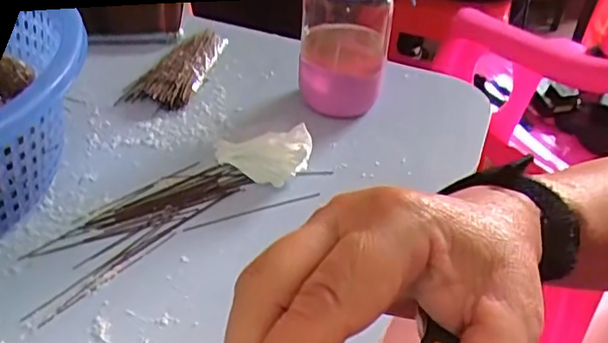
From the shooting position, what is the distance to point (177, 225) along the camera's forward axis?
385 mm

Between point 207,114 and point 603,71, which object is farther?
point 603,71

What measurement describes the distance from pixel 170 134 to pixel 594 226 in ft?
1.016

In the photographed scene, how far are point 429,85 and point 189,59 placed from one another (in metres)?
0.221

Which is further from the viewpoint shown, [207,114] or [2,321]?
[207,114]

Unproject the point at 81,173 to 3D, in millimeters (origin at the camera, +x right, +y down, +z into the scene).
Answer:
(-163, 2, 418)

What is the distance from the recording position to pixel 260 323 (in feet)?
0.586

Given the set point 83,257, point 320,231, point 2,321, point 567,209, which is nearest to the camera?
point 320,231

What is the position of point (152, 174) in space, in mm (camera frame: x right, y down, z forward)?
(-111, 2, 416)

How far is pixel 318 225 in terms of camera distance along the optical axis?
197mm

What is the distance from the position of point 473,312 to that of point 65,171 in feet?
1.088

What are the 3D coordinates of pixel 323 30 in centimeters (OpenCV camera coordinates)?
(1.5, -10.9, 44.3)

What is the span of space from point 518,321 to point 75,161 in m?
0.348

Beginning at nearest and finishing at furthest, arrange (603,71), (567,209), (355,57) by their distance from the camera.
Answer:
(567,209)
(355,57)
(603,71)

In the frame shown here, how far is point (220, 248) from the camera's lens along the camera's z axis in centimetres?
37.5

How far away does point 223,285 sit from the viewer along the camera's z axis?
35.4cm

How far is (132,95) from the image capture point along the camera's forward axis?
1.586ft

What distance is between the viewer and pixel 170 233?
38.0cm

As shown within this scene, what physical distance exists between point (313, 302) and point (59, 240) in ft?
0.844

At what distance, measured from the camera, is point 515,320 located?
0.179m

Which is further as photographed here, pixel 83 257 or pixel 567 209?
pixel 83 257

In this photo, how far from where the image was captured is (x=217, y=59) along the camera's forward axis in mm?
524

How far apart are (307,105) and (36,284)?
0.791 ft
